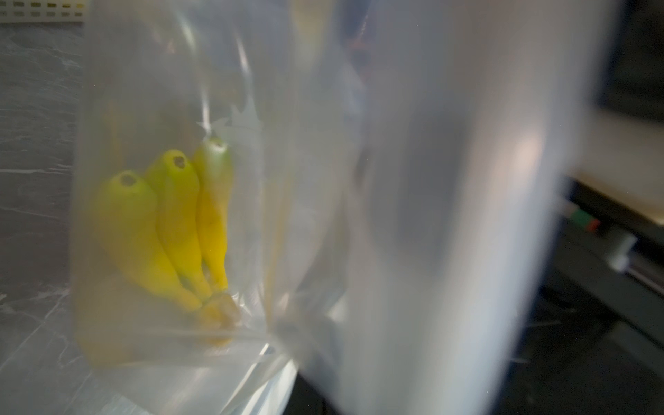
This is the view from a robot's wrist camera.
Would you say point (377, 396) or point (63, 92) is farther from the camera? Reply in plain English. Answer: It would be point (63, 92).
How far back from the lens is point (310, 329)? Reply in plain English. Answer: The camera is 260 mm from point (310, 329).
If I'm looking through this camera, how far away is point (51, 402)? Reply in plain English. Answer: Its depth is about 169 mm.
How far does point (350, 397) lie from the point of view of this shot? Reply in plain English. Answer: 60 mm.
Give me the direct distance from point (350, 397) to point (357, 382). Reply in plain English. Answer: Estimated: 197 mm.
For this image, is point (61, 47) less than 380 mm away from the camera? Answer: Yes
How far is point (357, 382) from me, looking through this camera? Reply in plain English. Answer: It's 220 mm away.
